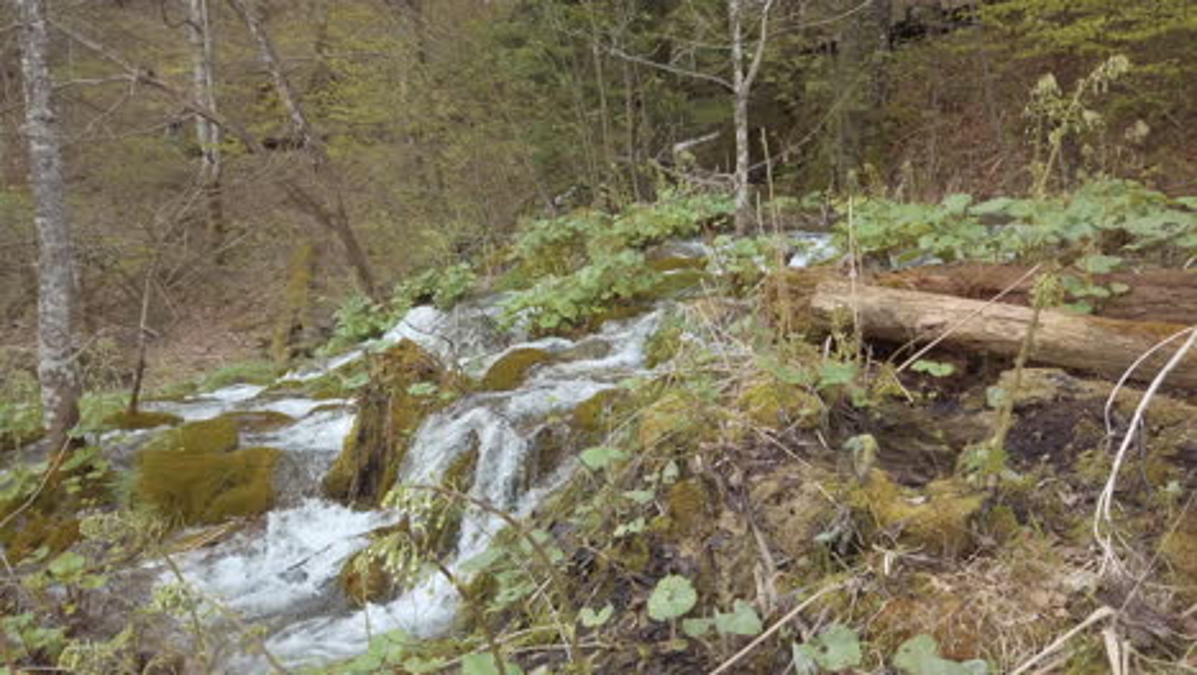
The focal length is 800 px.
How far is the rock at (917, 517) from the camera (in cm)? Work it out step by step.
Endpoints: (851, 489), (973, 526)
Real size ≈ 32.8 cm
Size in pixels = sqrt((973 - 851)^2 + (526 - 489)^2) = 127 px
Depth = focal length * real size / size in pixels = 800 * 32.8 / 127 = 206.6 cm
